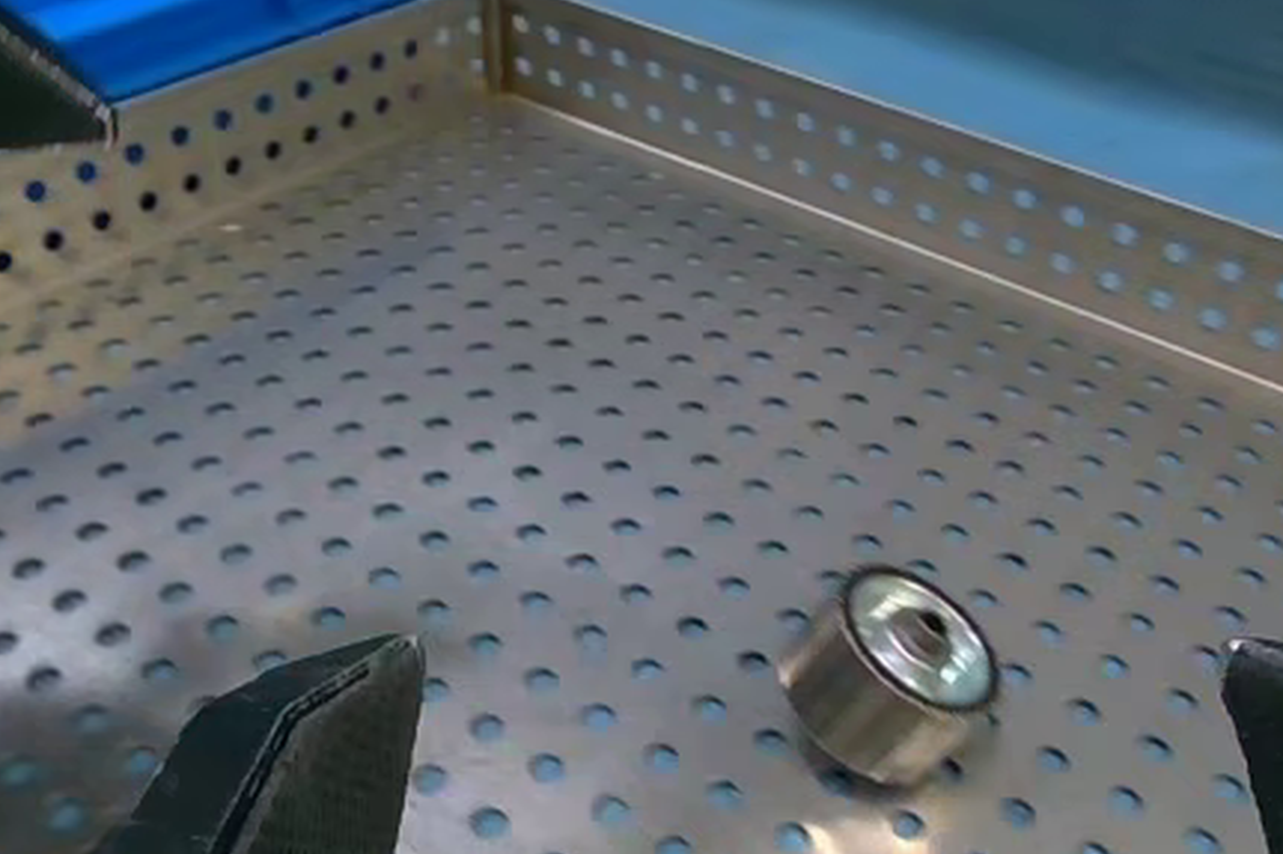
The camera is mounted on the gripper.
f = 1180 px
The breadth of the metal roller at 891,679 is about 3 cm.
